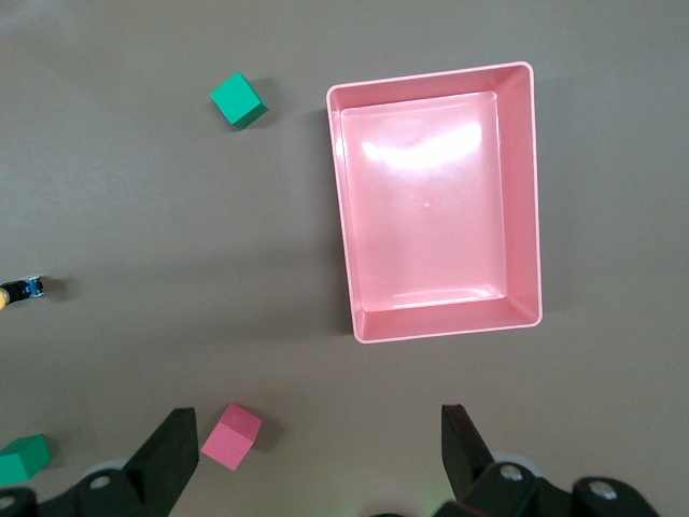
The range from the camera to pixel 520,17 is 21.7 in.
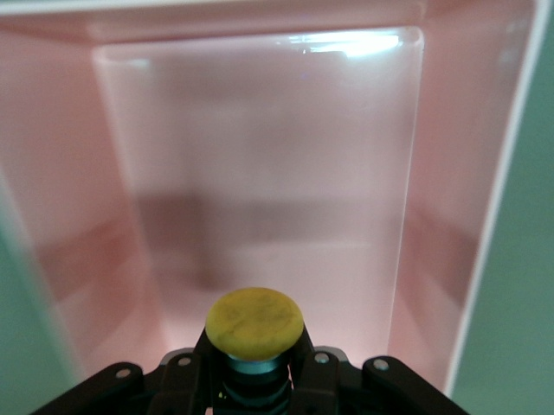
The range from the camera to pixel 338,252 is 10.6 in.
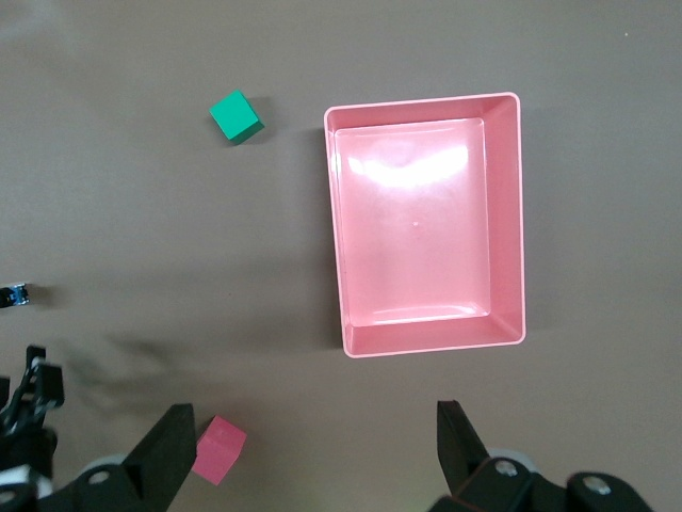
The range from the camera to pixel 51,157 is 23.7 in.
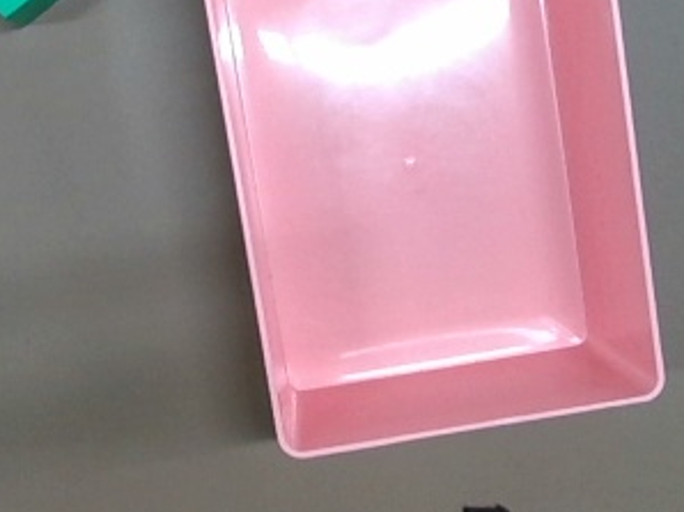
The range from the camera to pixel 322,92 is 24.2 in.
